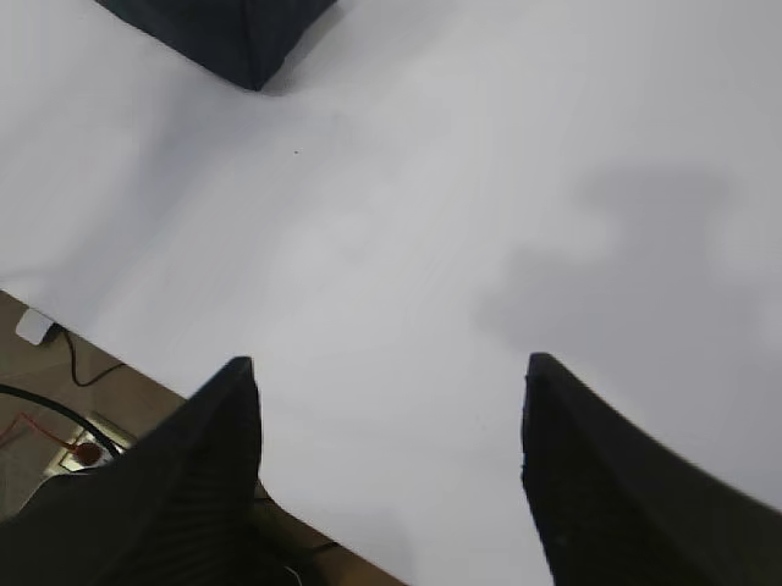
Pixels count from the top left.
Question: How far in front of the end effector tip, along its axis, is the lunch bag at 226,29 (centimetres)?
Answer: 35.8 centimetres

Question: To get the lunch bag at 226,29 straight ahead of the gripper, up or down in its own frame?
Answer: up

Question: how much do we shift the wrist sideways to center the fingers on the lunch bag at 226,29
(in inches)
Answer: left 4.2 inches

